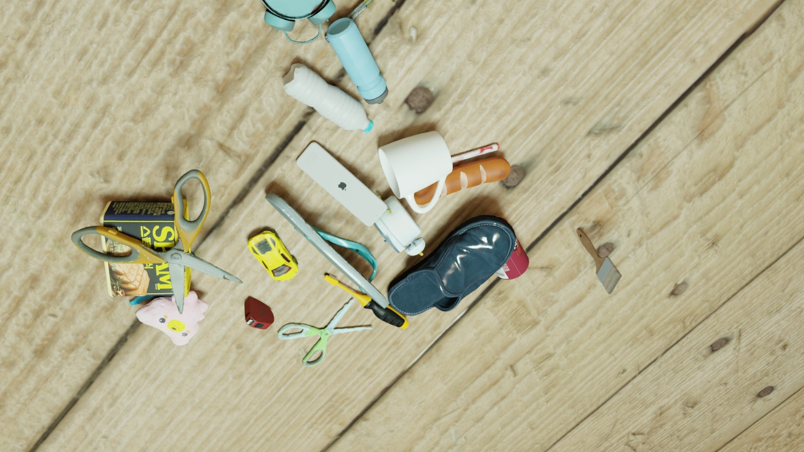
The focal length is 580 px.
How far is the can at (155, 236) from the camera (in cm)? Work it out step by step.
Edge pixels: (139, 201), (139, 296)
Physical span parallel to the image plane ≈ 13.6 cm
Span in pixels = 296 − 201 = 95 px
Distance = focal length × physical span ÷ span in pixels = 580 × 13.6 ÷ 95 = 83.0 cm
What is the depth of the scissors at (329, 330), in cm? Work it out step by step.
Edge pixels: (291, 339), (353, 299)
Physical span parallel to the image plane ≈ 13.2 cm
Span in pixels = √((353 − 291)² + (339 − 299)²) = 74 px
Distance = focal length × physical span ÷ span in pixels = 580 × 13.2 ÷ 74 = 103.5 cm
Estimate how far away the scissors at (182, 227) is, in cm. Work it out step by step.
Edge pixels: (75, 244), (206, 177)
Physical span parallel to the image plane ≈ 19.7 cm
Span in pixels = √((206 − 75)² + (244 − 177)²) = 147 px
Distance = focal length × physical span ÷ span in pixels = 580 × 19.7 ÷ 147 = 77.7 cm
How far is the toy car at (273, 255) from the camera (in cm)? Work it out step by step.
Edge pixels: (256, 234), (291, 278)
Physical span parallel to the image plane ≈ 8.9 cm
Span in pixels = √((291 − 256)² + (278 − 234)²) = 56 px
Distance = focal length × physical span ÷ span in pixels = 580 × 8.9 ÷ 56 = 92.2 cm
